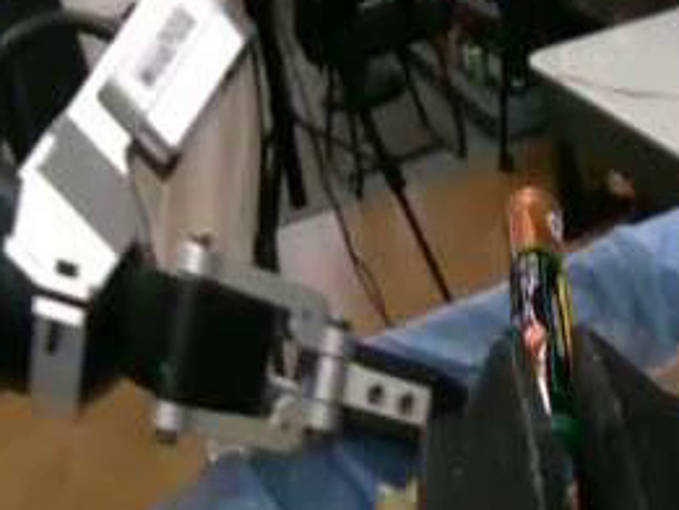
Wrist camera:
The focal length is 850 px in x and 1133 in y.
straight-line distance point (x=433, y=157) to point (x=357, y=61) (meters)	0.38
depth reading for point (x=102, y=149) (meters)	0.25
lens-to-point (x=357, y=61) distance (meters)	3.23
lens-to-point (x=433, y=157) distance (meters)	3.19
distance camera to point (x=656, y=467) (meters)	0.10
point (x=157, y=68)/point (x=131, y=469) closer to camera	point (x=157, y=68)
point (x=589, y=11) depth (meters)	2.40
